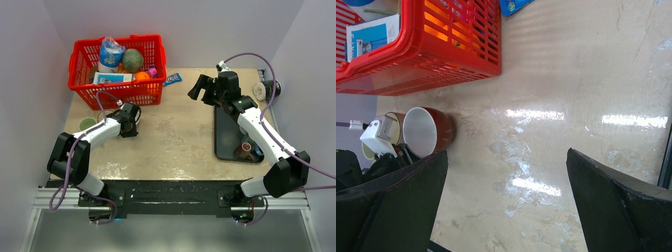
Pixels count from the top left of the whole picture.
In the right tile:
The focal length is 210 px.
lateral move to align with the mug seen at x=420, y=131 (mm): left: 212
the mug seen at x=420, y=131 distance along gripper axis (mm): 233
